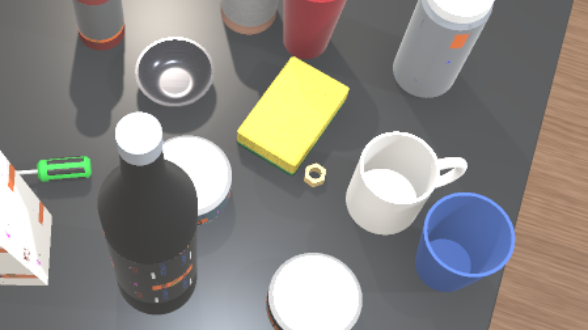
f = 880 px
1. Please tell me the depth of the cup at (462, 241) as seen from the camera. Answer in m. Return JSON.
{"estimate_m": 0.863}
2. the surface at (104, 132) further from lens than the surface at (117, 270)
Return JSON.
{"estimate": true}
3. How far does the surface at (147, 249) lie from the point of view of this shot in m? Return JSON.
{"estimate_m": 0.645}
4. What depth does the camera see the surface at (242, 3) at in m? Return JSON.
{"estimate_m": 0.901}
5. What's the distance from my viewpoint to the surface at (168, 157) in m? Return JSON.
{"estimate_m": 0.843}
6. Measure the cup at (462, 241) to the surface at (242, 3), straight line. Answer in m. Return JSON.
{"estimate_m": 0.318}
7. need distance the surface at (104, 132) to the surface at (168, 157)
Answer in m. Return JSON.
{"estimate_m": 0.087}
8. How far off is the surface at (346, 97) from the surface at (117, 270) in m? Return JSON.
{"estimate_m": 0.314}
